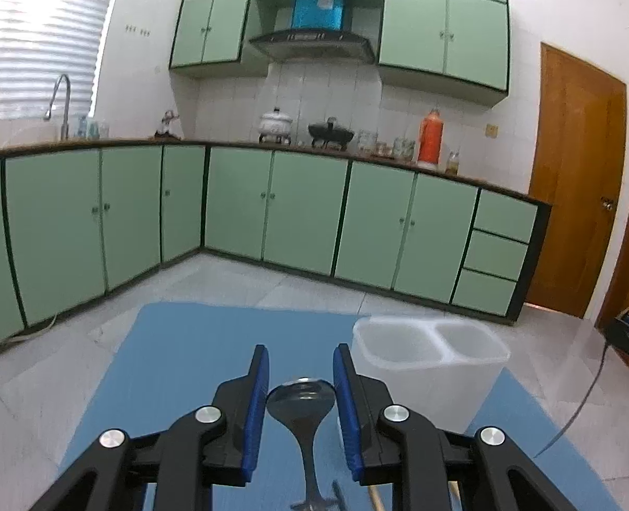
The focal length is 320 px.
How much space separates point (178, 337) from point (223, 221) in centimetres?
171.7

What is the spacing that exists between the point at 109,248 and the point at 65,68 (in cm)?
111.0

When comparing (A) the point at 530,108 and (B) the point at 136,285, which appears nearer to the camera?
(B) the point at 136,285

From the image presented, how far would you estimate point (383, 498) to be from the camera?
21.5cm

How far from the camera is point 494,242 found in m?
1.577

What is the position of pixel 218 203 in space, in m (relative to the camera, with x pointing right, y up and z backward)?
(-0.622, 0.344, -2.008)

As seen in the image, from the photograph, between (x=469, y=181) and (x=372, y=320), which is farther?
(x=469, y=181)

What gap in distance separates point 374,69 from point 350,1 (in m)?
0.566

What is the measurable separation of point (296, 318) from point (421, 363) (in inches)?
11.56

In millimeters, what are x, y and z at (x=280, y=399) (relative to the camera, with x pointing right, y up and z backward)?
(-12, -51, -107)

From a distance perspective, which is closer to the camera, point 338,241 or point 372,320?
point 372,320

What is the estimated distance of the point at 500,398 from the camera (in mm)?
355

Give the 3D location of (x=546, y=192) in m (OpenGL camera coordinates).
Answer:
(1.678, 0.474, -1.848)

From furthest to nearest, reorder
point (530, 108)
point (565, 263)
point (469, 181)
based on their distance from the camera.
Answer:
1. point (565, 263)
2. point (530, 108)
3. point (469, 181)

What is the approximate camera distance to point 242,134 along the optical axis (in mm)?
2373

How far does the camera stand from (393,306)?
1.750 metres

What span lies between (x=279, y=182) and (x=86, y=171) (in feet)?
3.563

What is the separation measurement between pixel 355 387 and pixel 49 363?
1284 millimetres

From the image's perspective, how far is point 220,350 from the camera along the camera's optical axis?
0.393 metres

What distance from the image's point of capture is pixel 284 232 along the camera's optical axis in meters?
1.933

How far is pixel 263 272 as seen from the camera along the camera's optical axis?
197.4 centimetres

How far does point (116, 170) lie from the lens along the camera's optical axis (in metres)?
1.236

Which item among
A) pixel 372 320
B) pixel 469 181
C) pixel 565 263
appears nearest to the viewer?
pixel 372 320
